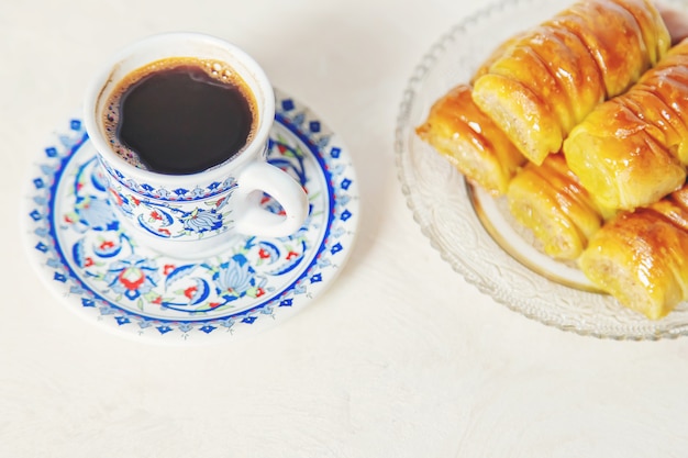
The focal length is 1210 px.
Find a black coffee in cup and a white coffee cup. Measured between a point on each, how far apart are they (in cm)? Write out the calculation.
Black coffee in cup: at (180, 115), depth: about 41.8 cm
White coffee cup: at (207, 190), depth: about 40.2 cm
Difference in the image plane: about 2.8 cm
Depth difference = 41.8 - 40.2 = 1.6 cm
Straight-line distance = sqrt(difference in the image plane^2 + depth difference^2) = sqrt(2.8^2 + 1.6^2) = 3.2 cm
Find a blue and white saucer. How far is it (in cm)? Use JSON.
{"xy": [180, 283], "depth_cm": 42.6}
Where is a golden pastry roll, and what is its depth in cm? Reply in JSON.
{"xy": [470, 141], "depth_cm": 44.7}
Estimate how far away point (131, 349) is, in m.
0.424
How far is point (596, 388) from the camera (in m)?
0.424
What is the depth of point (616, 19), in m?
0.444
